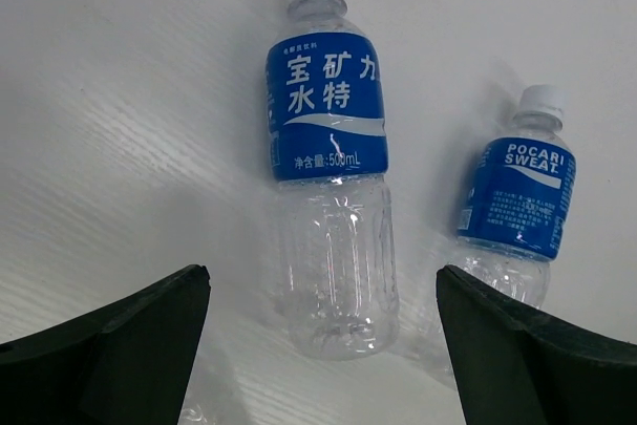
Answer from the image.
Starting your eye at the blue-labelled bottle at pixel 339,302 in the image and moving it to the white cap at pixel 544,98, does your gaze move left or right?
right
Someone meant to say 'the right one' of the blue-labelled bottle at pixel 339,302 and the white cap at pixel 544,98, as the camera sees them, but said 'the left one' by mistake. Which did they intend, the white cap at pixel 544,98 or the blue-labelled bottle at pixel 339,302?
the white cap
